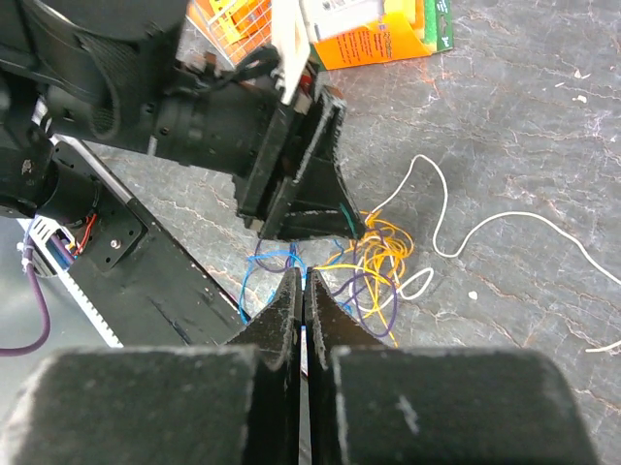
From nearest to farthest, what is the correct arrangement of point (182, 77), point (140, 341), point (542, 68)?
point (182, 77) → point (542, 68) → point (140, 341)

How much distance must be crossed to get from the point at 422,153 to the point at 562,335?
194 millimetres

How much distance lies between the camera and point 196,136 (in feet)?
0.67

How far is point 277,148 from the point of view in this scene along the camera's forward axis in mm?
205

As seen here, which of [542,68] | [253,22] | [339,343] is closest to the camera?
[339,343]

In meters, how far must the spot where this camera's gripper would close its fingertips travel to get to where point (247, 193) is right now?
0.09

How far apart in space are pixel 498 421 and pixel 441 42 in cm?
42.8

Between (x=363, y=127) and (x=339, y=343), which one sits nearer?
(x=339, y=343)

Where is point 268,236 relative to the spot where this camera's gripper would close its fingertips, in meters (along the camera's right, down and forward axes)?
(-0.023, -0.016, 0.091)

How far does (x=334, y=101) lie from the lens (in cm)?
19.6

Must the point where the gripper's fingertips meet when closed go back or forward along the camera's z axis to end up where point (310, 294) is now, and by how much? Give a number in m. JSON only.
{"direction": "back", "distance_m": 0.032}

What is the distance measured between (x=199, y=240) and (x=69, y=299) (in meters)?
0.17

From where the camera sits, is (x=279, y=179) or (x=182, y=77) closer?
(x=182, y=77)

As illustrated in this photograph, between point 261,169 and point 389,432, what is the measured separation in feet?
0.63

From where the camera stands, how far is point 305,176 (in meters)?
0.22

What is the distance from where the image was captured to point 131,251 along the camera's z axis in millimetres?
424

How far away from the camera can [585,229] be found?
0.31m

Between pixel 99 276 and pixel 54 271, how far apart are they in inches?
2.83

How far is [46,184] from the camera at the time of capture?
378 millimetres

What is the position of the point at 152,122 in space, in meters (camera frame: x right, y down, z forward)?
(-0.080, -0.057, 0.194)

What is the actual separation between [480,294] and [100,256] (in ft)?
1.30

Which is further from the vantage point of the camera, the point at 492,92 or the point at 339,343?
the point at 492,92

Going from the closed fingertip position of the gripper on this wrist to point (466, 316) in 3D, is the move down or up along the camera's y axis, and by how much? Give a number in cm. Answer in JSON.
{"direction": "down", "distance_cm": 5.2}

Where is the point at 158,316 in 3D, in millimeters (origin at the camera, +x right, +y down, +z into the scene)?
(-157, 87, 395)

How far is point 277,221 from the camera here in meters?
0.23

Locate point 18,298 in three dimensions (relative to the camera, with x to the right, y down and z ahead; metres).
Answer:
(-0.352, 0.080, 0.455)

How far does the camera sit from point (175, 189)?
1.421 ft
